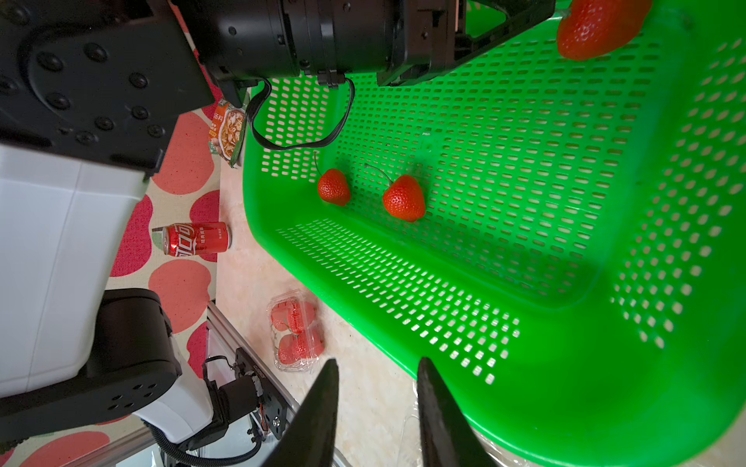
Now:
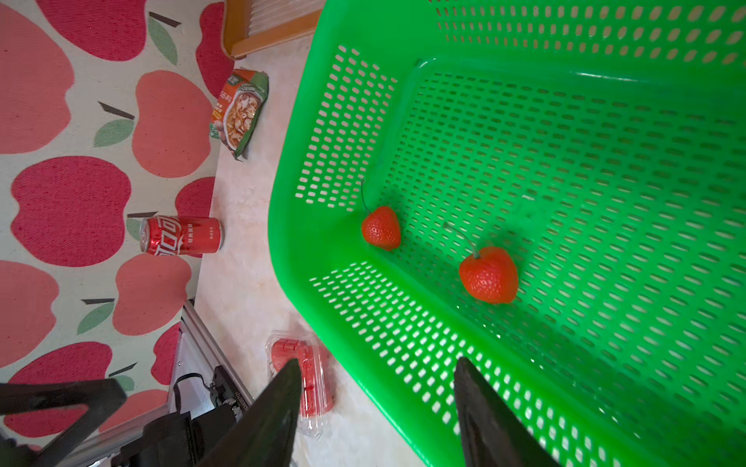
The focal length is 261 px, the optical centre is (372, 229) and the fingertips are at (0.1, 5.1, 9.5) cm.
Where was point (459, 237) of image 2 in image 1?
[388, 179]
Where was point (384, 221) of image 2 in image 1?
[332, 179]
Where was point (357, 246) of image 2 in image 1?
[319, 207]
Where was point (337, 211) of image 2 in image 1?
[300, 182]
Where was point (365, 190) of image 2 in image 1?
[322, 163]
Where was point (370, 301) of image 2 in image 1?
[334, 246]
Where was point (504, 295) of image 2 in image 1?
[417, 211]
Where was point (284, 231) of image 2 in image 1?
[256, 198]
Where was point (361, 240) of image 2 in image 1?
[321, 202]
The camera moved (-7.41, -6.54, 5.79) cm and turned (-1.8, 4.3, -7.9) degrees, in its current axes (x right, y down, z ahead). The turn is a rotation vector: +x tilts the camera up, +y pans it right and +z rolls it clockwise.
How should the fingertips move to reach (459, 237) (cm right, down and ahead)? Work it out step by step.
Match in image 1: (388, 179)
Lens distortion: small
With the camera's turn undone = (388, 179) rotated by (1.8, -4.3, 7.9) degrees = (376, 172)
Disparity in x = 376 - 459 = -83 px
Pixels from centre = 376 - 372 = 4 px
Depth = (focal length × move right - pixels from centre × move ahead) / disparity = (261 × (-7.41) - 4 × 5.79) / (-83) = (-1934.01 - 23.16) / (-83) = -1957.17 / (-83) = 23.6 cm
Right of the camera = (x - centre x) × depth / focal length = (459 - 372) × 23.6 / 261 = 7.9 cm
Down from the camera = (y - centre y) × depth / focal length = (237 - 229) × 23.6 / 261 = 0.7 cm
From the fingertips = (right, down, depth) - fingertips = (7.9, 0.7, 23.6) - (0.1, 5.1, 9.5) = (7.8, -4.4, 14.1) cm
Would the fingertips close on that exact spot? no
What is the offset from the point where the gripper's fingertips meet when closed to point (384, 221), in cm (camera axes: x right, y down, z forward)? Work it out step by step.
Match in image 1: (332, 179)
Lens distortion: small
With the camera's turn undone = (332, 179) rotated by (1.8, -4.3, 7.9) degrees = (319, 163)
Disparity in x = 319 - 384 = -65 px
Pixels from centre = 319 - 372 = -53 px
Depth = (focal length × move right - pixels from centre × move ahead) / disparity = (261 × (-7.41) - (-53) × 5.79) / (-65) = (-1934.01 - (-306.87)) / (-65) = -1627.14 / (-65) = 25.0 cm
Right of the camera = (x - centre x) × depth / focal length = (384 - 372) × 25.0 / 261 = 1.1 cm
Down from the camera = (y - centre y) × depth / focal length = (221 - 229) × 25.0 / 261 = -0.8 cm
From the fingertips = (right, down, depth) - fingertips = (1.1, -0.8, 25.0) - (0.1, 5.1, 9.5) = (1.0, -5.9, 15.5) cm
Would the fingertips close on that exact spot? no
